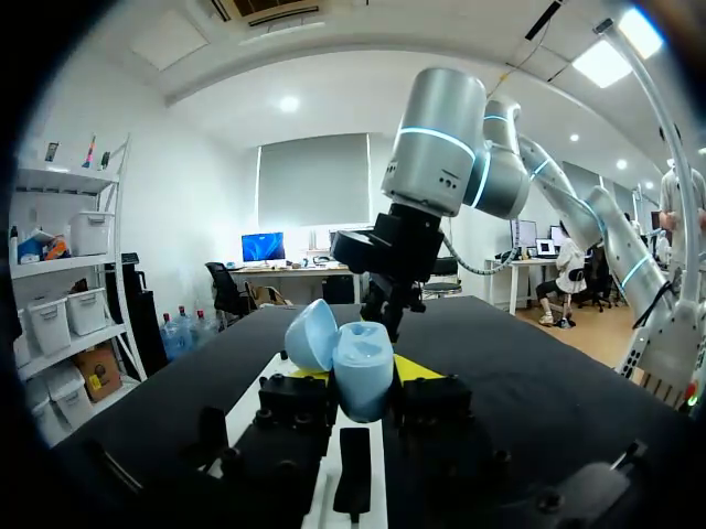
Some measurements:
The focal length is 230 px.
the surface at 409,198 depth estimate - 0.23 m
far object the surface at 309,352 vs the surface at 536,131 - The surface at 536,131
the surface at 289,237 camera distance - 2.83 m
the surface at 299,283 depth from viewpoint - 2.52 m
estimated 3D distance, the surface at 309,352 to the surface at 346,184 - 2.86 m
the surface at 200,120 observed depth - 1.69 m
